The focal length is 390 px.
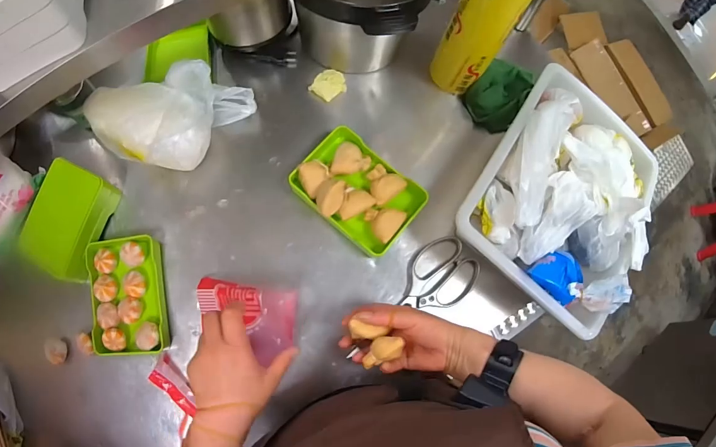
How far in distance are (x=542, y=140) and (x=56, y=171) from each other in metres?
0.718

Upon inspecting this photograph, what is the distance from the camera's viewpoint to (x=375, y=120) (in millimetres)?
685

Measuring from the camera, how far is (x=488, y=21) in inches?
17.40

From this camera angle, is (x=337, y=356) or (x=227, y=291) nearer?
(x=227, y=291)

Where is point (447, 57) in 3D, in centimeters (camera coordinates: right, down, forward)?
(14.4, -25.9, 56.1)

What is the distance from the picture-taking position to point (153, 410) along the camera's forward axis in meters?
0.460

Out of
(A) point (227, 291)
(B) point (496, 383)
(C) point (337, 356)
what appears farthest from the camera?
(C) point (337, 356)

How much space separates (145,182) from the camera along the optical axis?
0.530m

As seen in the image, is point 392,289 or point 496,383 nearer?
point 496,383

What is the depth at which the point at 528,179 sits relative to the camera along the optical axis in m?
0.481

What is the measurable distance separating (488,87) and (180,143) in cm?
48.2

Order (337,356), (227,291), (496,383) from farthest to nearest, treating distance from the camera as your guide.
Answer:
(337,356)
(227,291)
(496,383)

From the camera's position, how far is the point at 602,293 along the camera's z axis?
455mm

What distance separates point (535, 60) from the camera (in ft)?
2.236

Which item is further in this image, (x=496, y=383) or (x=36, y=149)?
(x=36, y=149)

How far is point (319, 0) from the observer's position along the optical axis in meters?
0.446

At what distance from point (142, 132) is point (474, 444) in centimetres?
50.9

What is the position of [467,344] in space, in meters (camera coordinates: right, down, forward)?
(0.123, 0.135, 0.407)

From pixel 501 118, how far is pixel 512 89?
0.066 meters

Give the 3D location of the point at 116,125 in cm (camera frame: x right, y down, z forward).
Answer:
(-32.9, -13.3, 44.5)

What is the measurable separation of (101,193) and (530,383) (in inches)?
23.80

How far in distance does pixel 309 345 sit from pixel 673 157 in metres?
2.393

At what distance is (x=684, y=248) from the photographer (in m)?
1.574
